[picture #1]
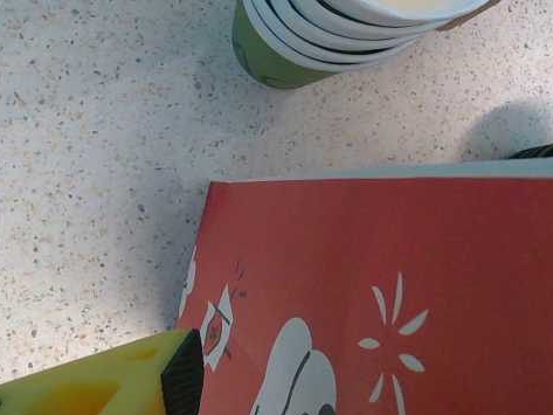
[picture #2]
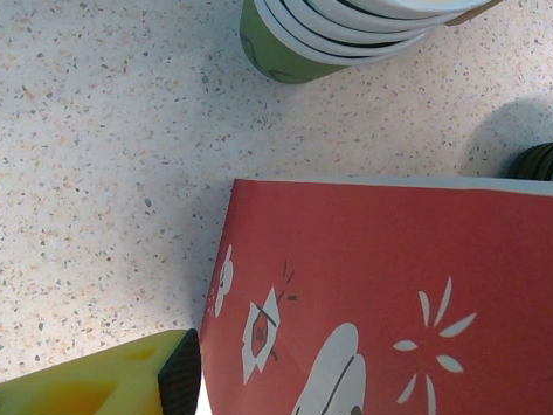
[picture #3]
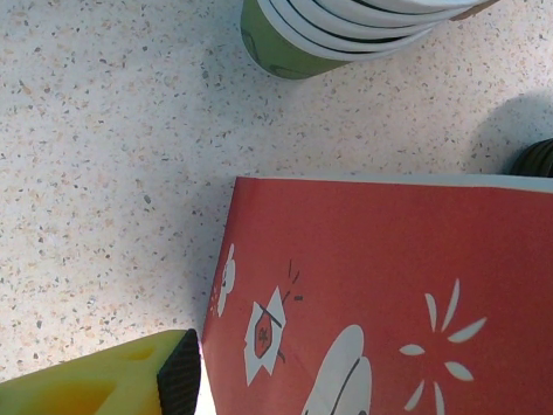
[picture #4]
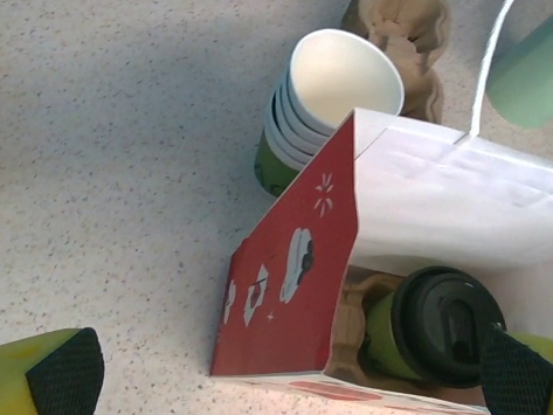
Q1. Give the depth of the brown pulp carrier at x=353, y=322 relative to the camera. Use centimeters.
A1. 39.2 centimeters

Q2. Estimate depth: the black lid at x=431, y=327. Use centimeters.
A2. 31.9 centimeters

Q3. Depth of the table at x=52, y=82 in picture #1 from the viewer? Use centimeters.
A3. 26.8 centimeters

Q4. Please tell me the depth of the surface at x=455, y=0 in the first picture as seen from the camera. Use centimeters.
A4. 14.1 centimeters

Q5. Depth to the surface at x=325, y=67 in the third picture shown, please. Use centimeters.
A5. 23.3 centimeters

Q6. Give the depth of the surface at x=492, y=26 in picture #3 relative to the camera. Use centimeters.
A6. 32.9 centimeters

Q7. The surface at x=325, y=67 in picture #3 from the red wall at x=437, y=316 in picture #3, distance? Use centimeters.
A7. 18.4 centimeters

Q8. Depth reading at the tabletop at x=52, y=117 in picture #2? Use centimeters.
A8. 26.8 centimeters

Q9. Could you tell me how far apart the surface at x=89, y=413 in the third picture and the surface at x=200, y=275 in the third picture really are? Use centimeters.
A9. 21.8 centimeters

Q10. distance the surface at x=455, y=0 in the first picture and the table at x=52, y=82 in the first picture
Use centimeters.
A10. 23.0 centimeters

